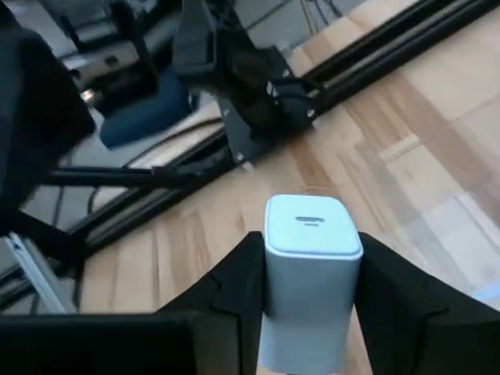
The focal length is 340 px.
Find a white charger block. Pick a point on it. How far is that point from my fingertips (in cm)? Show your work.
Where the fingertips would meet: pixel (309, 247), depth ≈ 10.9 cm
White charger block: pixel (314, 250), depth ≈ 8.4 cm
Ahead = object depth - fingertip depth = 8.4 - 10.9 = -2.5 cm
Right of the fingertips ≈ -0.1 cm
Down from the fingertips ≈ -0.3 cm
Distance = sqrt(ahead^2 + right^2 + down^2) = sqrt((-2.5)^2 + (-0.1)^2 + (-0.3)^2) = 2.5 cm
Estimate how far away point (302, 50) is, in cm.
51.0
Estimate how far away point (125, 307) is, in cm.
42.2
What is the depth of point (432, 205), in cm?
30.6
